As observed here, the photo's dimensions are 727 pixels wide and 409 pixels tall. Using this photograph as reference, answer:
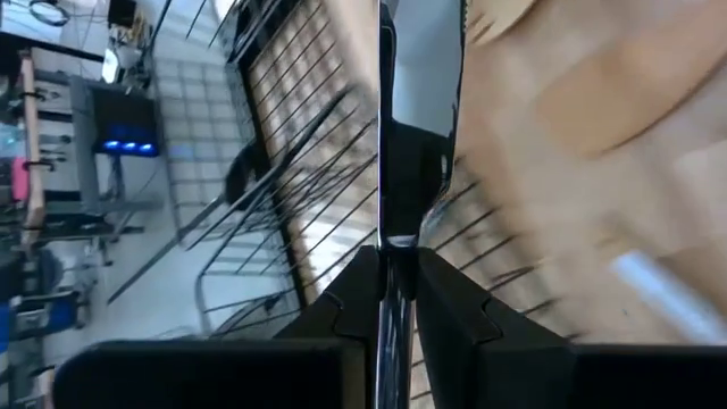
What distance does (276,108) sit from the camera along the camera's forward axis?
48.0cm

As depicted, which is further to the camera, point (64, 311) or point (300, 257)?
point (64, 311)

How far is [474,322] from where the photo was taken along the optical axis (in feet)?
0.212

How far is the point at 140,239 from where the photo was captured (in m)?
2.847

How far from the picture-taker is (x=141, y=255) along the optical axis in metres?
2.799

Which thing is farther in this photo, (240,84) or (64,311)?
(64,311)

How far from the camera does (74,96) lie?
9.149ft

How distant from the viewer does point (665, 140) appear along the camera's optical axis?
0.213 m

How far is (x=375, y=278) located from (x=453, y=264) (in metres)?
0.242

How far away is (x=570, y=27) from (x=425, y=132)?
22.3 centimetres

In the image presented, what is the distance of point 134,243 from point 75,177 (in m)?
0.624

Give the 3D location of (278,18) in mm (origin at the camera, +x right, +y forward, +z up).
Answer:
(-112, 469, 242)

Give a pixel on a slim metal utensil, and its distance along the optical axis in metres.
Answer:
(415, 125), 0.091 metres

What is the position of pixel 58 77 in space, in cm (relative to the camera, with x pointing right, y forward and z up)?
(-263.9, 312.1, 111.4)

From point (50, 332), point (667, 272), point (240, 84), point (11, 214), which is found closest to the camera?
point (667, 272)

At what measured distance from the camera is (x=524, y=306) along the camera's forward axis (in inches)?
10.72

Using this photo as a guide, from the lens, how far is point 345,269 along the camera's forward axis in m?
0.091

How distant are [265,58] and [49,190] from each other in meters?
2.888
